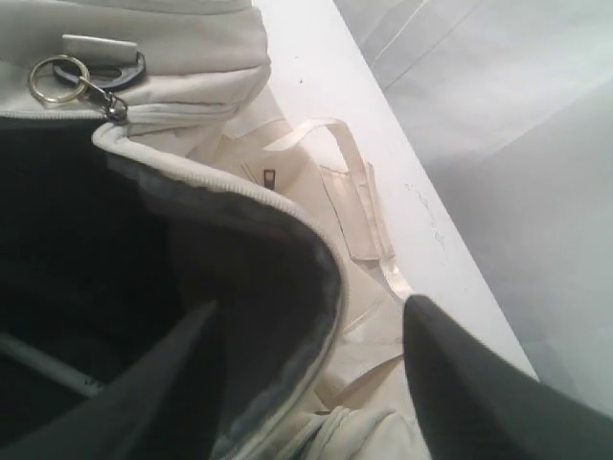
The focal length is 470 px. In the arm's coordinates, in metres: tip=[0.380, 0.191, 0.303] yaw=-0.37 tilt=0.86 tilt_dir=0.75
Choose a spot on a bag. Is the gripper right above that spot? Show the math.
Bag: pixel (173, 292)
Where the gripper would land: (123, 384)
Offset right in the image ≈ 0.020 m
Offset up in the image ≈ 0.065 m
Image right, in the arm's axes = (cos(yaw), sin(yaw)) = (cos(-0.37), sin(-0.37)) = (0.932, -0.362)
Image up, in the arm's axes = (-sin(yaw), cos(yaw)) = (0.362, 0.932)
Move = offset right × image right + offset up × image up = 0.020 × (0.932, -0.362) + 0.065 × (0.362, 0.932) = (0.042, 0.053) m
Goal = tip + move = (0.380, 0.191) + (0.042, 0.053) = (0.422, 0.244) m
Distance to move = √(0.042² + 0.053²) = 0.068 m
Lined up (within 0.02 m)? 0.068 ≥ 0.02, so no
